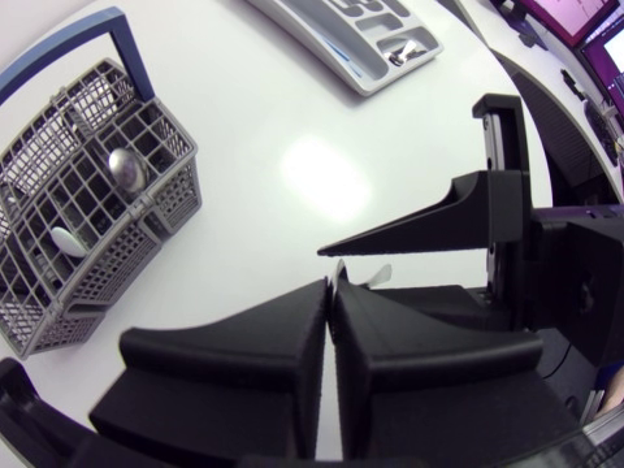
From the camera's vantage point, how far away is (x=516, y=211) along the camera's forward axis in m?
0.100

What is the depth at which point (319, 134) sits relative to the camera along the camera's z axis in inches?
14.19

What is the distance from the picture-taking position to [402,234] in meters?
0.116

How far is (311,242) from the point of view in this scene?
0.324m

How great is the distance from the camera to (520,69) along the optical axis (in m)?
0.667

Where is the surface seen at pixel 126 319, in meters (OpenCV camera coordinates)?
(-0.190, 0.090, 0.251)

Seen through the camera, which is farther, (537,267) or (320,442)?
(320,442)

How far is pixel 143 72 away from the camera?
15.9 centimetres

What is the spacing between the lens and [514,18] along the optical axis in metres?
0.790

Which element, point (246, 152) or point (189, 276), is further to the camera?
point (246, 152)

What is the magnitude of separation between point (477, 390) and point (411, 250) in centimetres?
8.3

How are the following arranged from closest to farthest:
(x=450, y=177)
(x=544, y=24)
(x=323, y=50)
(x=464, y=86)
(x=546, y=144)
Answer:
(x=323, y=50)
(x=450, y=177)
(x=464, y=86)
(x=544, y=24)
(x=546, y=144)

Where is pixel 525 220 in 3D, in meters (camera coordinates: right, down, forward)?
(0.089, -0.004, 0.100)

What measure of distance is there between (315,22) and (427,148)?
0.289 metres

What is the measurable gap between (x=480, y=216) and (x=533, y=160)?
61.2 centimetres

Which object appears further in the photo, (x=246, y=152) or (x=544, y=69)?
(x=544, y=69)

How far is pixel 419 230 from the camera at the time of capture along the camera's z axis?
11.3cm

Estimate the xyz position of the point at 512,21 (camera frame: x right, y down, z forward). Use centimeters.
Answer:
(83.3, -88.0, 77.3)

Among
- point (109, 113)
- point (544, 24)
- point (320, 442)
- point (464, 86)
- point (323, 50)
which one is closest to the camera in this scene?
point (109, 113)

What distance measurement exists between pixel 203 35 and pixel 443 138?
1.367 ft

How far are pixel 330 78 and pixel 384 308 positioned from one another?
0.403m

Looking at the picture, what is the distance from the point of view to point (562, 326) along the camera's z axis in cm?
8.4

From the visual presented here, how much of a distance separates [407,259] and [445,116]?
0.274 m
